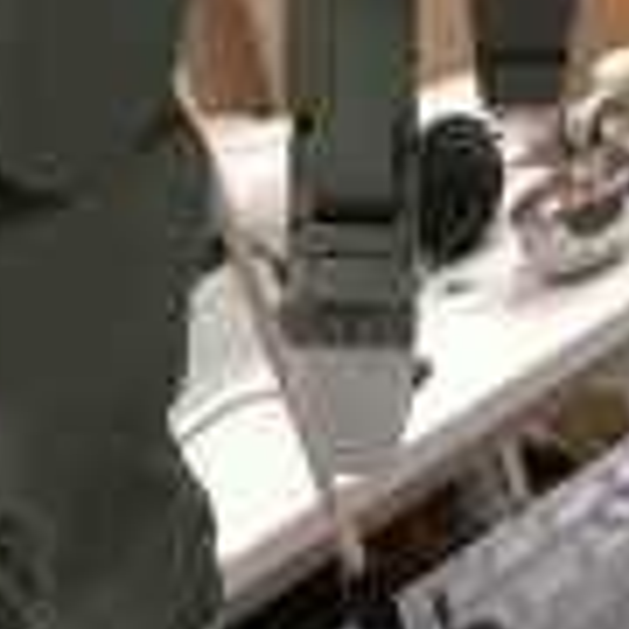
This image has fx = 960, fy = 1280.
In this image, is pixel (583,590) over 0.6 m away from the camera?
Answer: no
Give me the range from the camera to pixel (220,317).
Answer: around 1.192 m
the depth at pixel (457,10)?
Answer: around 2.528 m
What is the depth value of pixel (464,255)?
Answer: around 0.940 m
Along the viewing direction, how far away is pixel (499,373)?
Answer: around 0.647 m
Please report the distance between the lens and pixel (471,380).
Answer: around 0.658 m
Next, the distance between pixel (220,317) and pixel (471,380).
Answer: around 0.577 m
